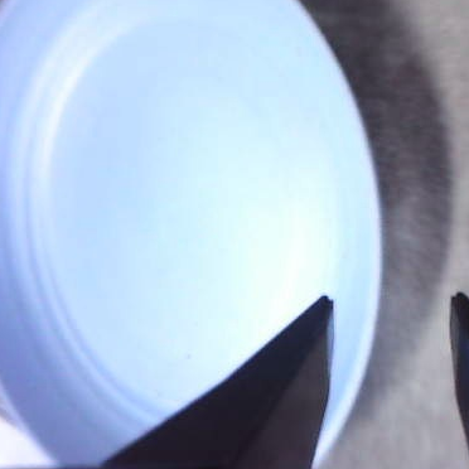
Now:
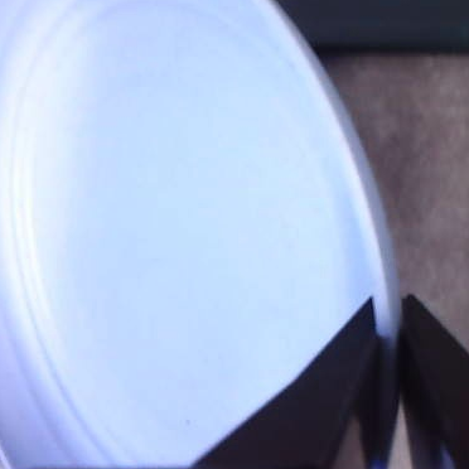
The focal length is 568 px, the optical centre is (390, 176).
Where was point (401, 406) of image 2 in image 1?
on the gripper
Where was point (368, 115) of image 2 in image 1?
[377, 31]
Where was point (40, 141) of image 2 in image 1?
out of view
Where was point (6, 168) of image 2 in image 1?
out of view
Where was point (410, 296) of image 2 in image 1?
on the gripper
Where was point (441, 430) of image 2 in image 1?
on the gripper
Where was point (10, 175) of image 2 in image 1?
out of view
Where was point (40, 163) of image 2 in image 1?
out of view
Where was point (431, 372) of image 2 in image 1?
on the gripper
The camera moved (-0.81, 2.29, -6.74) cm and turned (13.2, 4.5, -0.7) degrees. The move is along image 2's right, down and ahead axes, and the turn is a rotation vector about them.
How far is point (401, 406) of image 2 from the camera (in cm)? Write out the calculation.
Same point in image 1: it moves with the camera, so can't triangulate
Depth ~ 11.1 cm
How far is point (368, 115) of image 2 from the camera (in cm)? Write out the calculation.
Same point in image 1: (377, 31)
Lens distortion: small
Without the rotation = (377, 31) rotated by (-13.2, -4.5, 0.7) degrees = (334, 164)
Disparity in y = 164 - 115 = 49 px
Pixels from centre = 164 - 176 = -12 px
Depth = (focal length * move down - pixels from centre * move ahead) / disparity = (568 * 2.29 - (-12) * (-6.74)) / 49 = (1300.72 - 80.88) / 49 = 1219.84 / 49 = 24.9 cm
